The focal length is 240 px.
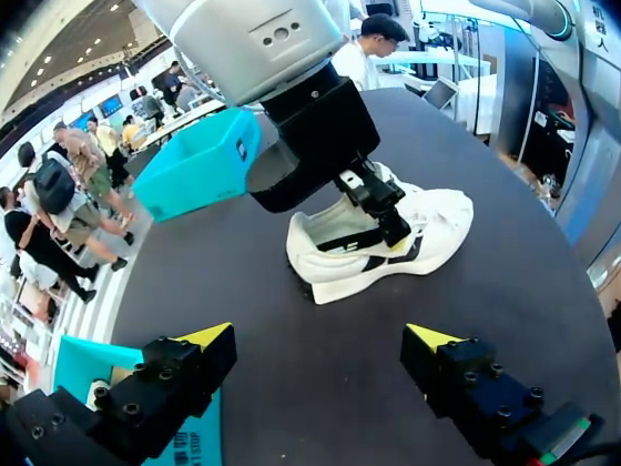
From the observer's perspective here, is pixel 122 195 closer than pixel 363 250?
No

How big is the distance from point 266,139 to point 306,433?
31.18 inches

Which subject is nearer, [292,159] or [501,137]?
[292,159]

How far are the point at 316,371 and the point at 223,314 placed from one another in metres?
0.173

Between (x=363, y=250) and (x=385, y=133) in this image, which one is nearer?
(x=363, y=250)

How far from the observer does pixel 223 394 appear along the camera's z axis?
0.814 feet

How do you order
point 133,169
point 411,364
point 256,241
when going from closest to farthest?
point 411,364, point 256,241, point 133,169

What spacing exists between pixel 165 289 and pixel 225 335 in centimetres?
40.6

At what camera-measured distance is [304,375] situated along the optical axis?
9.88 inches

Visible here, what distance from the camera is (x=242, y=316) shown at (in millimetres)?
327

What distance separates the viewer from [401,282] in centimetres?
30.3

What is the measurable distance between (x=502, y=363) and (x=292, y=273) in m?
0.334

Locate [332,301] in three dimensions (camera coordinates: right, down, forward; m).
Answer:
(0.029, 0.093, 0.311)

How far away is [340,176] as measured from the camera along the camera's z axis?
18.2 cm

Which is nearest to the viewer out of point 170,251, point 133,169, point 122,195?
point 170,251

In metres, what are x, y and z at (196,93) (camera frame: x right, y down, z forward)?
(-1.757, -2.131, 2.826)

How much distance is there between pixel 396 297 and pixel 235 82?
0.296m

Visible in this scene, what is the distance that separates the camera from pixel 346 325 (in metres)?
0.283

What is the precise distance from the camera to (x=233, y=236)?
45.0 centimetres

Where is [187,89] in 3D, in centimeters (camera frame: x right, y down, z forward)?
(-198.4, -230.3, 286.8)

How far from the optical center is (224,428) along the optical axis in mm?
212

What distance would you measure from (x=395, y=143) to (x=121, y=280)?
2.440 meters

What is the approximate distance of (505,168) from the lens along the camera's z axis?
40.0 centimetres
